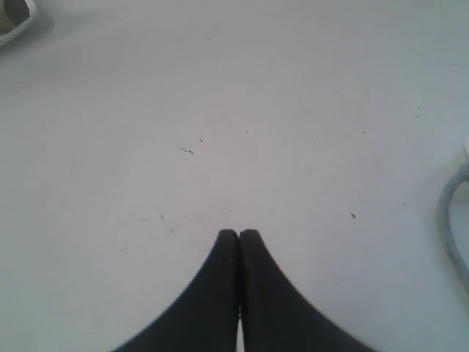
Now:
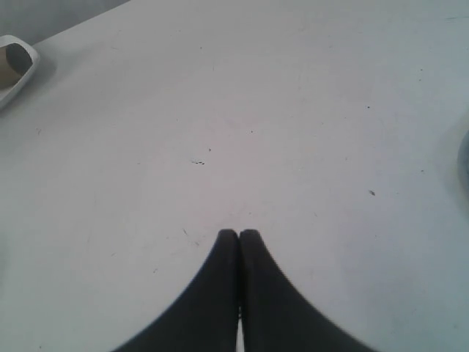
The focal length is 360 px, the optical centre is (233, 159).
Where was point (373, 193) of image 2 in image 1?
[354, 217]
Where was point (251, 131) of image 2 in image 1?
[246, 132]
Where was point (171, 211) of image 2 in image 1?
[151, 194]
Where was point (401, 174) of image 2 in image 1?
[384, 203]
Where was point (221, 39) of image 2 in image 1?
[230, 36]
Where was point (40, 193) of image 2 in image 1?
[14, 149]
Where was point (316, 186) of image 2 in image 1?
[302, 198]
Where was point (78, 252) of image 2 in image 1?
[46, 218]
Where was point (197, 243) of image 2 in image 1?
[173, 232]
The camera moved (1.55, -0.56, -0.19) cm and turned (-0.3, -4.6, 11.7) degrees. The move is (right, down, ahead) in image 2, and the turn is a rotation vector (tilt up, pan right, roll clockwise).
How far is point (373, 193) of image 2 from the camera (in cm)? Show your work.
Same point in image 1: (354, 217)
Lens distortion: small
Corrected for the turn = (354, 217) rotated by (0.3, 4.6, -11.7) degrees = (396, 187)
Parallax in x = 396 - 373 = 23 px
Pixels from centre = 396 - 233 = 163 px
Depth = (focal length * move right - pixels from centre * move ahead) / parallax = (360 * 1.55 - 163 * (-0.19)) / 23 = (558 - (-30.97)) / 23 = 588.97 / 23 = 25.6 cm
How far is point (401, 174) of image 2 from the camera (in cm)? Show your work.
Same point in image 1: (384, 203)
Lens distortion: small
Corrected for the turn = (384, 203) rotated by (0.3, 4.6, -11.7) degrees = (425, 167)
Parallax in x = 425 - 401 = 24 px
Pixels from centre = 425 - 233 = 192 px
Depth = (focal length * move right - pixels from centre * move ahead) / parallax = (360 * 1.55 - 192 * (-0.19)) / 24 = (558 - (-36.48)) / 24 = 594.48 / 24 = 24.8 cm
